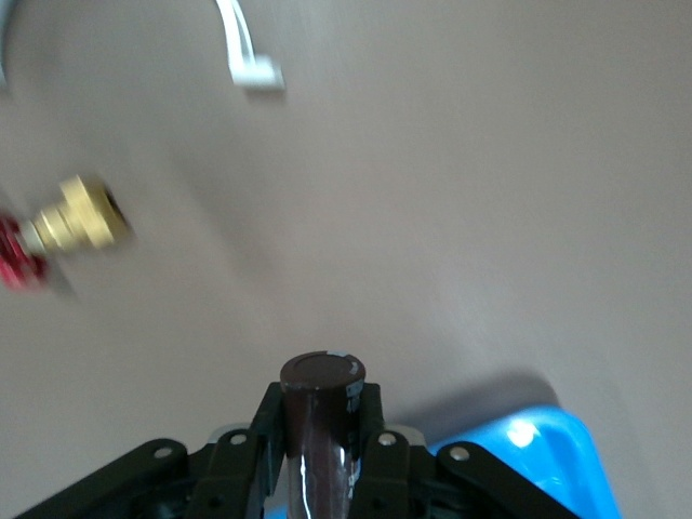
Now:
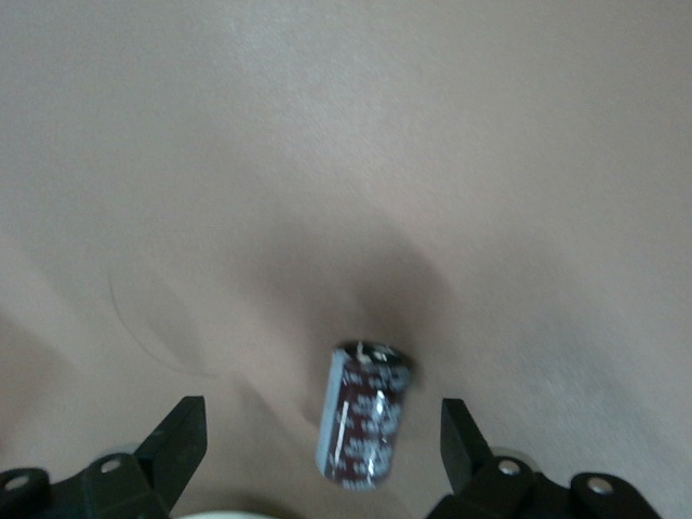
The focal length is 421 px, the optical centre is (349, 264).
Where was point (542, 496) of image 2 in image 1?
on the gripper
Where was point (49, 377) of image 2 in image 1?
out of view
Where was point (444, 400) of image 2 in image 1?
on the gripper
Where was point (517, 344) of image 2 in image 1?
out of view
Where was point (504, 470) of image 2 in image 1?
on the gripper
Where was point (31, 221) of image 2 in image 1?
out of view
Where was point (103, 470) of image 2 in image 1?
on the gripper
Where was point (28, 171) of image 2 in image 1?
out of view
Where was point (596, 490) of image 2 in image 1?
on the gripper
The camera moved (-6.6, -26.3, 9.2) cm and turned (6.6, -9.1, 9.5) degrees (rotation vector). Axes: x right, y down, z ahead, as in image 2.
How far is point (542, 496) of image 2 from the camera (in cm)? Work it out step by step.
Match in image 1: it moves with the camera, so can't triangulate
Depth by eye ≈ 10.1 cm
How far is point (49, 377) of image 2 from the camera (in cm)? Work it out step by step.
Match in image 1: out of view, so can't triangulate
Depth by eye ≈ 18.9 cm
